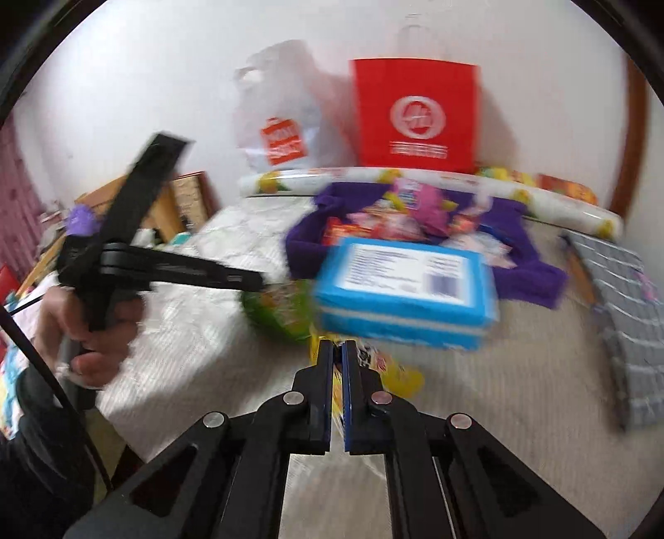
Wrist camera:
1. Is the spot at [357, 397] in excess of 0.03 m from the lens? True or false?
true
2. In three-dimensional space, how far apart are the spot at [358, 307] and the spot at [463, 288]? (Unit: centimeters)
9
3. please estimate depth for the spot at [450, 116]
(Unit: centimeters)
35
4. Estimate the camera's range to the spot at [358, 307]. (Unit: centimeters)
22
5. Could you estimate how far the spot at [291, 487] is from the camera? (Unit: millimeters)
149
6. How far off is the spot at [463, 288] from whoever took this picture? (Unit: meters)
0.20
